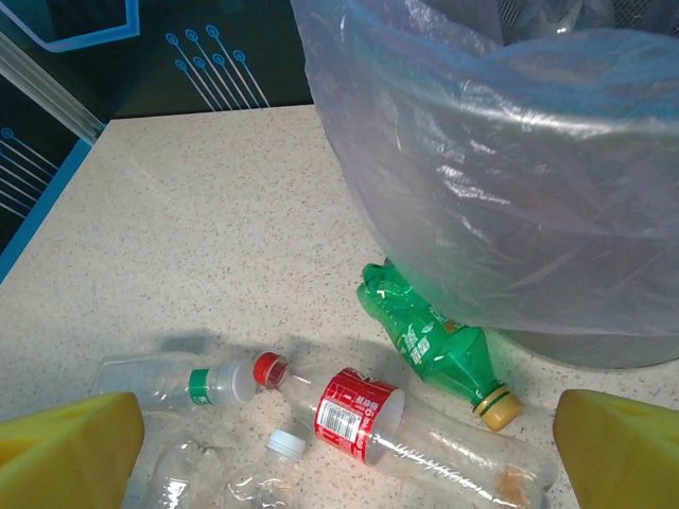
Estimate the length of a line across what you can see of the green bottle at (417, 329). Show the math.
Actual size ~ 15.8 cm
Opposite edges: (359, 286), (522, 406)
Size in the image = sqrt((522 - 359)**2 + (406 - 286)**2) = 202 px
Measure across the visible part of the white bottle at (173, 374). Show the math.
Actual size ~ 5.9 cm
Opposite edges: (173, 352), (173, 411)
Size in the image = 411 - 352 = 59 px
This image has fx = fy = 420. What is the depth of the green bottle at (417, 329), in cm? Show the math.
Depth = focal length * actual size / size in the image = 420 * 15.8 / 202 = 32.9 cm
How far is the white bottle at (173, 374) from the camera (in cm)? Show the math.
Depth = focal length * actual size / size in the image = 420 * 5.9 / 59 = 42.0 cm
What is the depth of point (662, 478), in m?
0.064
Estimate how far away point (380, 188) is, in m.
0.159
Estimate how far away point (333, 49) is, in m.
0.150
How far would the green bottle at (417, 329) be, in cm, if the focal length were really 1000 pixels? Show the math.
Depth = focal length * actual size / size in the image = 1000 * 15.8 / 202 = 78.2 cm
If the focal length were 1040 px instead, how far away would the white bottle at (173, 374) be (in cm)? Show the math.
Depth = focal length * actual size / size in the image = 1040 * 5.9 / 59 = 104.0 cm
